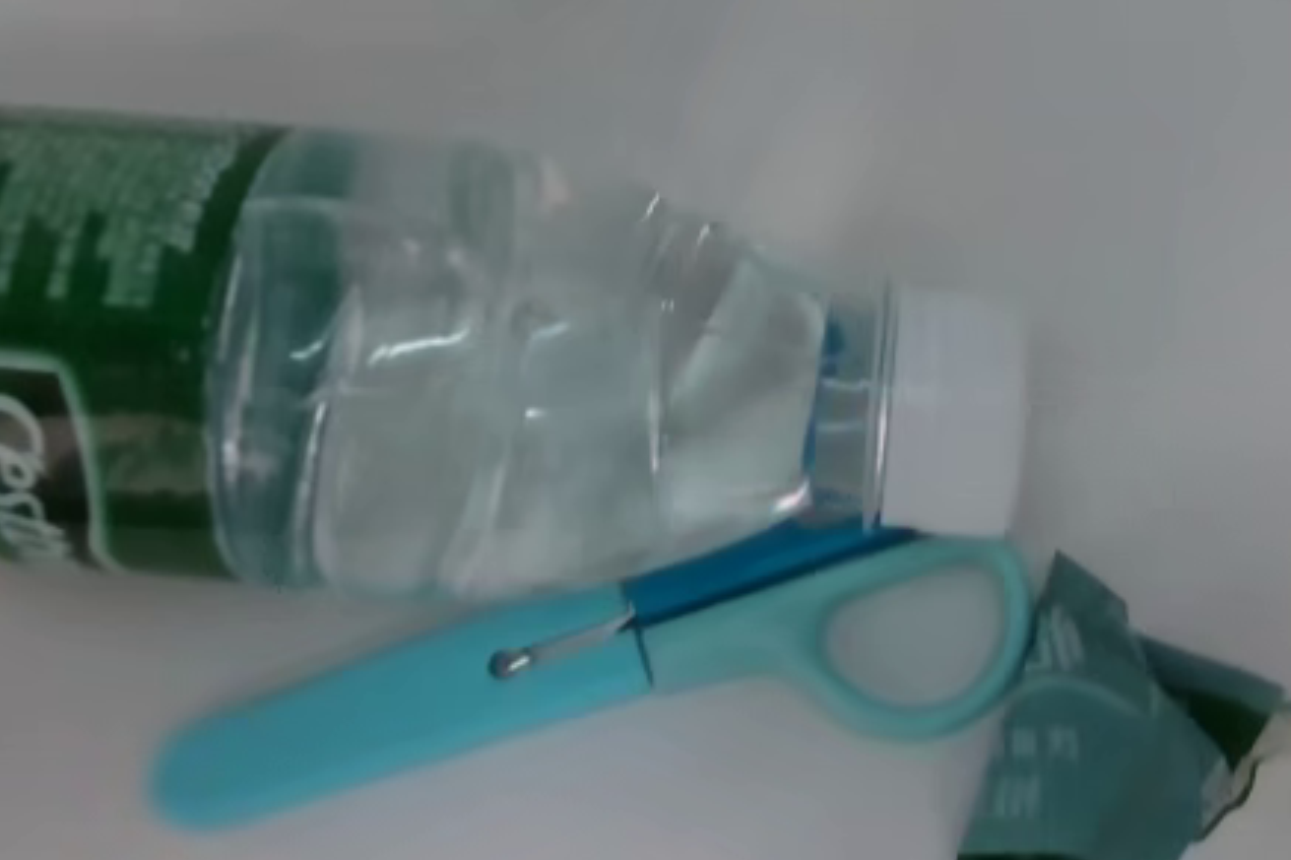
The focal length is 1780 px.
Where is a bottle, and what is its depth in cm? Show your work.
Pixel: (293, 359)
Endpoints: (422, 595), (455, 144)
Size in the image = sqrt((455 - 422)**2 + (595 - 144)**2) = 452 px
Actual size ~ 5.7 cm
Distance from the camera = focal length * actual size / size in the image = 1780 * 5.7 / 452 = 22.4 cm
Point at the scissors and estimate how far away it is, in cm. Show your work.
Pixel: (745, 610)
Endpoints: (203, 715), (1030, 610)
Size in the image = sqrt((1030 - 203)**2 + (715 - 610)**2) = 834 px
Actual size ~ 11.5 cm
Distance from the camera = focal length * actual size / size in the image = 1780 * 11.5 / 834 = 24.5 cm
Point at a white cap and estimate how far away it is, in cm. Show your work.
Pixel: (955, 388)
Endpoints: (948, 532), (963, 296)
Size in the image = sqrt((963 - 948)**2 + (532 - 296)**2) = 236 px
Actual size ~ 3.0 cm
Distance from the camera = focal length * actual size / size in the image = 1780 * 3.0 / 236 = 22.6 cm
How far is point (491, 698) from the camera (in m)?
0.246
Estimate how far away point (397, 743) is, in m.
0.245
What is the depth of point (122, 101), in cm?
28.0
